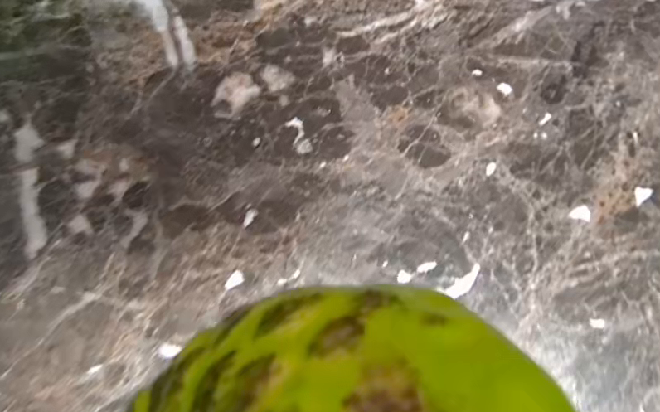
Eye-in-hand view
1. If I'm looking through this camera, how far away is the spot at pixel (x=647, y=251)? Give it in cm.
Roughly 22.0 cm from the viewpoint.
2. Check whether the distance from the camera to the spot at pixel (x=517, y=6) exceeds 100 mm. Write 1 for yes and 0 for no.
1
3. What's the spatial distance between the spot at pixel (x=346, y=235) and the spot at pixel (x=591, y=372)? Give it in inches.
They're about 4.3 in apart.
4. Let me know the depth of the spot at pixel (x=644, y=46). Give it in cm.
About 21.6 cm from the camera.
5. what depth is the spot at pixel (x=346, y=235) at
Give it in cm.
Roughly 19.9 cm.
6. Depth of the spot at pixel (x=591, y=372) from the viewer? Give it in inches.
8.6 in, roughly.
